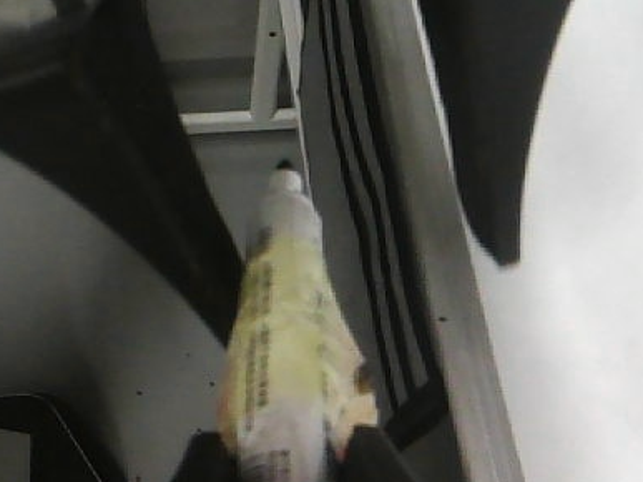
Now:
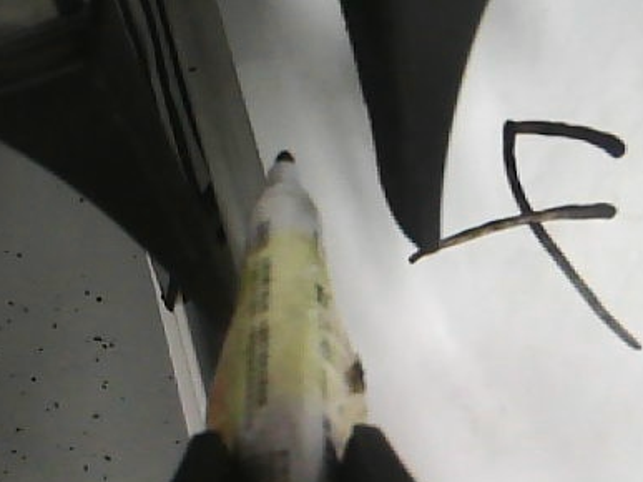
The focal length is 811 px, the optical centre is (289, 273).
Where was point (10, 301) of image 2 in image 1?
[199, 430]
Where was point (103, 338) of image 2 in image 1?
hidden
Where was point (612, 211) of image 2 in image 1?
out of view
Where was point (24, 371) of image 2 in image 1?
out of view
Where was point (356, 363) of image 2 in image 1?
moved
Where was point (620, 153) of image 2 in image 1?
out of view
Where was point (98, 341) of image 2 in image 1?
hidden
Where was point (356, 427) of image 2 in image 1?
on the gripper
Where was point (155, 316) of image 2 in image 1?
hidden
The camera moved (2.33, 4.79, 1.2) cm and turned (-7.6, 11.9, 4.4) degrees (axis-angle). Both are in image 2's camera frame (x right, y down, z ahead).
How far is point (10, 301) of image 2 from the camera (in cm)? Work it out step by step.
Match in image 1: (199, 430)
Lens distortion: small
With the camera's turn undone = (199, 430) rotated by (7.6, -11.9, -4.4) degrees = (34, 338)
Parallax in y = 338 - 301 = 37 px
Pixels from centre = 338 - 273 = 65 px
Depth = (focal length * move down - pixels from centre * move ahead) / parallax = (811 * 4.79 - 65 * 1.2) / 37 = (3884.69 - 78) / 37 = 3806.69 / 37 = 102.9 cm
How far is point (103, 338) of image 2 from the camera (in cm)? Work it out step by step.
Match in image 1: hidden, so can't triangulate
Estimated depth ≈ 104.1 cm
